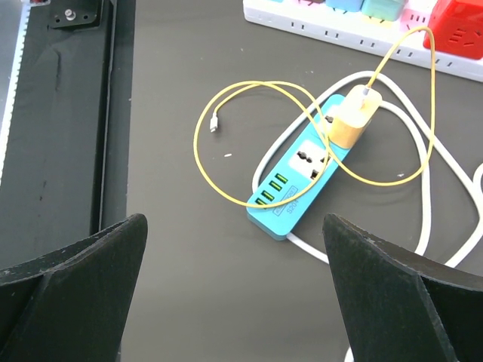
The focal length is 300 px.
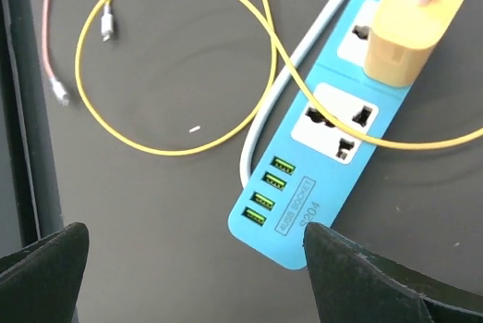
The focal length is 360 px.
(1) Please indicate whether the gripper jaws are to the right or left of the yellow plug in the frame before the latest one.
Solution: left
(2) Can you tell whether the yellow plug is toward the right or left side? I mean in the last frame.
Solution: right
